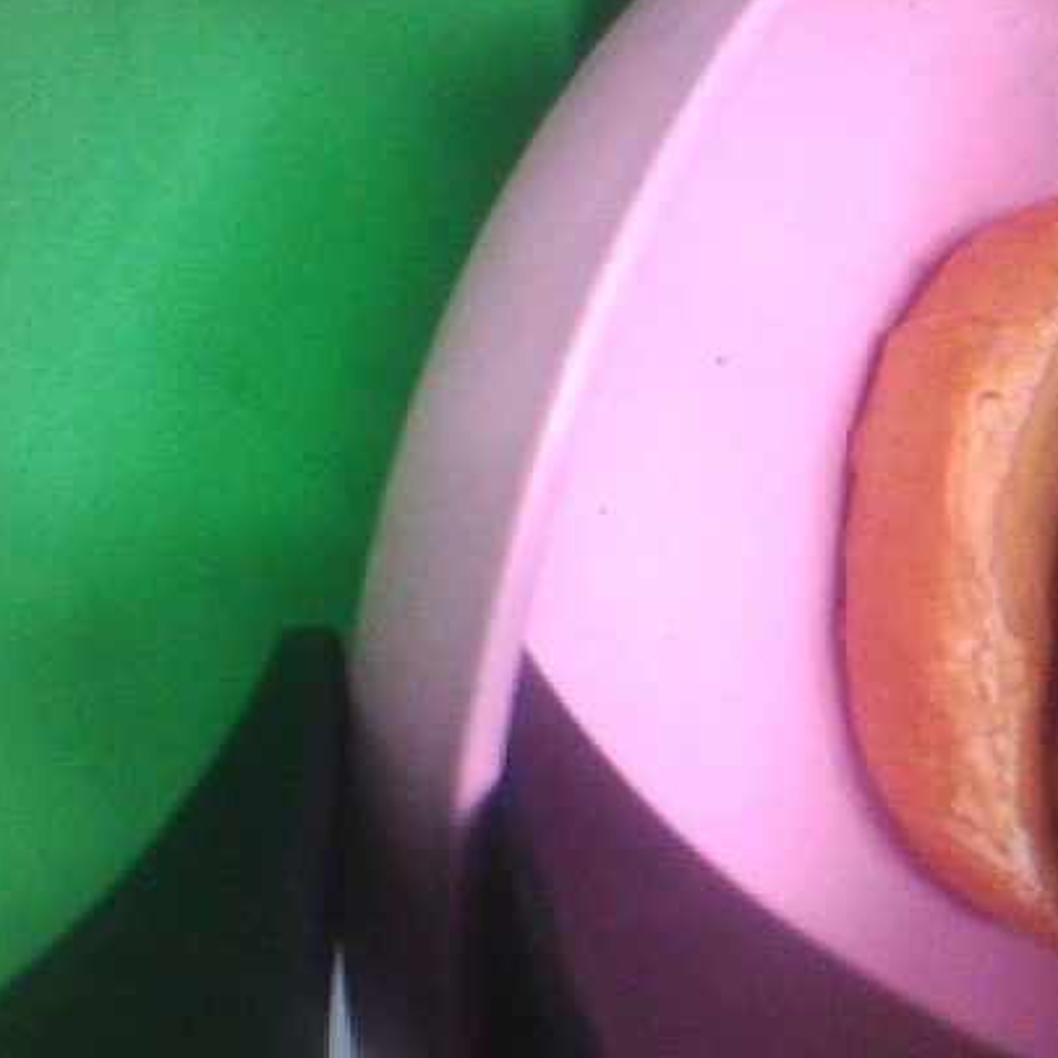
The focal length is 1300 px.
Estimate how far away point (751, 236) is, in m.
0.141
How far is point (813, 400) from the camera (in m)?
0.156
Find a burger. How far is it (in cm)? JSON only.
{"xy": [1022, 591], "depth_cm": 15.2}
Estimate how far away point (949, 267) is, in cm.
16.0
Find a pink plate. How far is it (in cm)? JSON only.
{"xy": [680, 458], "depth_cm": 14.4}
